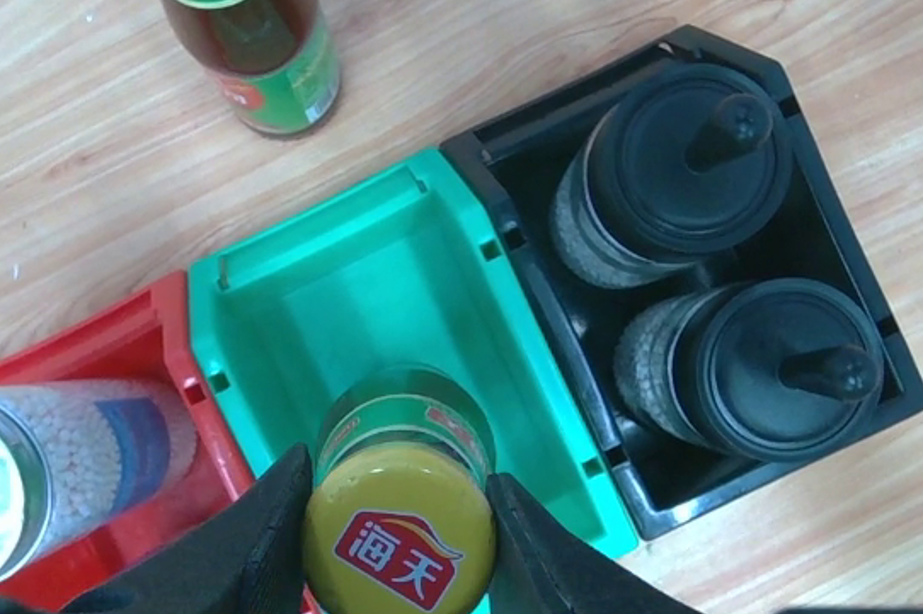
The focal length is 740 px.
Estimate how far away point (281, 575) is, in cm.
9.0
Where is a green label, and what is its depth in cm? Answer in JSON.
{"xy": [402, 415], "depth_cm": 14.3}
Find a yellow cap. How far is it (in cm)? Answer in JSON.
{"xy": [397, 512], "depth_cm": 11.8}
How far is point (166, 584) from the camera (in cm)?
8.6
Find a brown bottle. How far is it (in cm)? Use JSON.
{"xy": [247, 19], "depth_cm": 23.2}
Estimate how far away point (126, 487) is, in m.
0.271
